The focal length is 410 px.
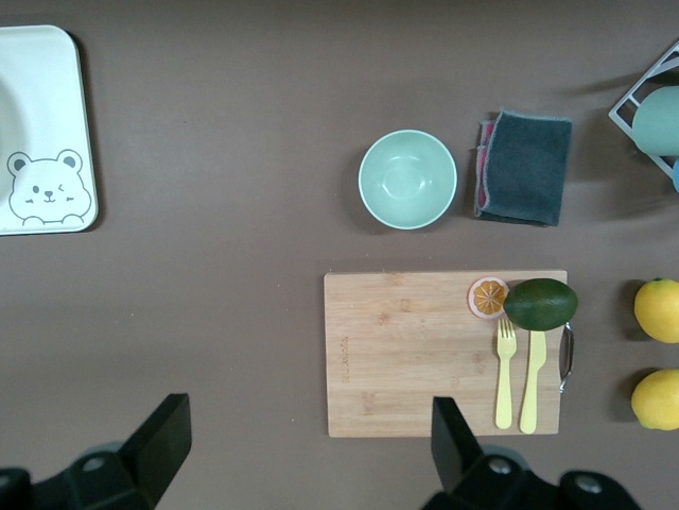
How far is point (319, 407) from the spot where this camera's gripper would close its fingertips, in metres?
0.46

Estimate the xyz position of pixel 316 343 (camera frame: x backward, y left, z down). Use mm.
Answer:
(-587, 36, 124)

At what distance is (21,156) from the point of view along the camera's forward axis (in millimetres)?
563

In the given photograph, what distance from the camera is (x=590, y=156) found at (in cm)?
54.6

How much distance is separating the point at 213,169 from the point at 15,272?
0.33 m

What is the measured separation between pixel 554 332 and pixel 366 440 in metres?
0.31

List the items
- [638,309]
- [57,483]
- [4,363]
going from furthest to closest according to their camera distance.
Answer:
[4,363] → [638,309] → [57,483]

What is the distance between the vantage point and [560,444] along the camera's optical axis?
596mm

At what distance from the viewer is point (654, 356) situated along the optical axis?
1.892 ft

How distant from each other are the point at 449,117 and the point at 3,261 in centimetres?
66.0

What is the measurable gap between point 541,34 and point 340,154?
30.4cm

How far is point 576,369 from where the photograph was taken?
1.909 ft

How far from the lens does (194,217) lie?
1.872ft

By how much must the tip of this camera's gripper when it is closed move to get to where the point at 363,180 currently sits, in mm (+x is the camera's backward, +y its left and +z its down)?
(-360, -38, -157)

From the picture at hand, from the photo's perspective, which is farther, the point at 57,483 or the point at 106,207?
the point at 106,207

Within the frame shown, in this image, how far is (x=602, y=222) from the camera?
1.825ft

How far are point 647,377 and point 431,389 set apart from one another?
30.0 cm

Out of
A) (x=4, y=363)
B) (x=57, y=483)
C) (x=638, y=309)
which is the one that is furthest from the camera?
(x=4, y=363)

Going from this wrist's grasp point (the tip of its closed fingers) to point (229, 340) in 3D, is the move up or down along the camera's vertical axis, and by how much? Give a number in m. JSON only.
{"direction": "down", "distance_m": 0.061}

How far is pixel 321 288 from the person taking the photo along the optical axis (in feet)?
1.90

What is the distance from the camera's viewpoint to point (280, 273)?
577mm

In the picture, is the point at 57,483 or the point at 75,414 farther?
the point at 75,414

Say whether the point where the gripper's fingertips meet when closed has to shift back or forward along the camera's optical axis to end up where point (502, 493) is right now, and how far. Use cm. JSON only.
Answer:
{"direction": "back", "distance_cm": 6.9}

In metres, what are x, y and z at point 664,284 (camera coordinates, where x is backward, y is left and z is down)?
(-0.528, -0.419, 0.036)

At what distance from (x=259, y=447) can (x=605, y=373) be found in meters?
0.51

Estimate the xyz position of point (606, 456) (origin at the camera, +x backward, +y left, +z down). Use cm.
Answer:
(-59.6, -38.7, 29.2)

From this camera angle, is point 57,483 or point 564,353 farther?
point 564,353
